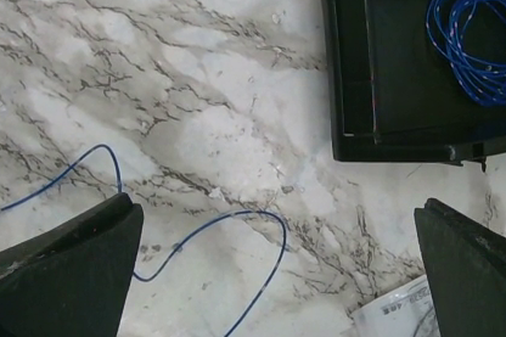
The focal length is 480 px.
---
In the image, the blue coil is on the right.
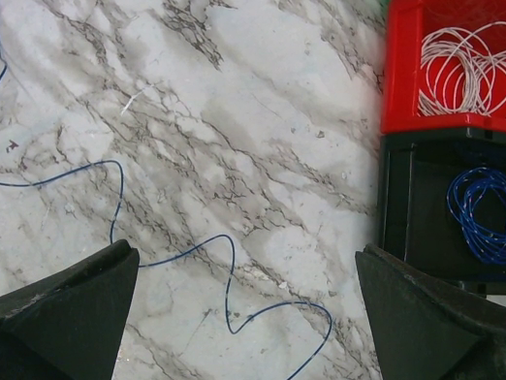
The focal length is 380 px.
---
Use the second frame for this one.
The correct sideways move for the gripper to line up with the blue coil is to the right.
